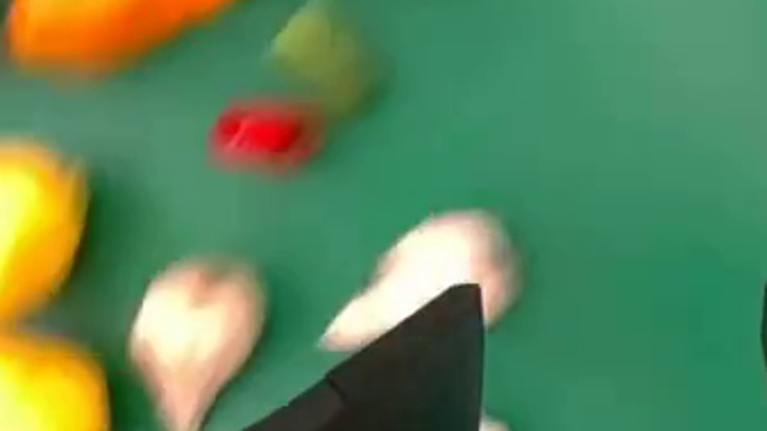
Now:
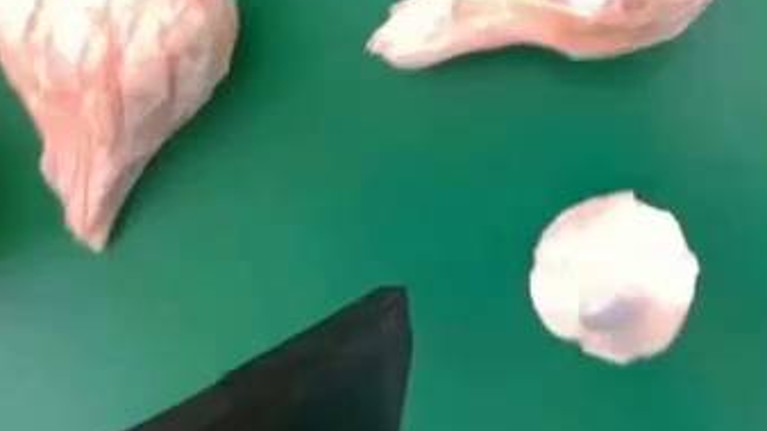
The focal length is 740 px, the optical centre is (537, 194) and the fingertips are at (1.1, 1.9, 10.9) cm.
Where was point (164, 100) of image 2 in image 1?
[214, 373]
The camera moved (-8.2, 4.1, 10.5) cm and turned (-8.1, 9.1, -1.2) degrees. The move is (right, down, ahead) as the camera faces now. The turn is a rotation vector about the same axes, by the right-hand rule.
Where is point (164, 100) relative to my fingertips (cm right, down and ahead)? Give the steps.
Match in image 1: (214, 373)
Lens distortion: small
Without the rotation = (214, 373) rotated by (8.1, -9.1, 1.2) degrees = (70, 267)
Disparity in y = 267 - 100 = 167 px
Pixels from centre = 267 - 194 = 73 px
Depth = (focal length * move down - pixels from centre * move ahead) / disparity = (740 * 4.1 - 73 * 10.5) / 167 = (3034 - 766.5) / 167 = 2267.5 / 167 = 13.6 cm
Right of the camera = (x - centre x) * depth / focal length = (164 - 537) * 13.6 / 740 = -6.9 cm
Down from the camera = (y - centre y) * depth / focal length = (100 - 194) * 13.6 / 740 = -1.7 cm
From the fingertips = (right, down, depth) - fingertips = (-6.9, -1.7, 13.6) - (1.1, 1.9, 10.9) = (-8.0, -3.6, 2.7) cm
Would closing now pinch that exact spot? no
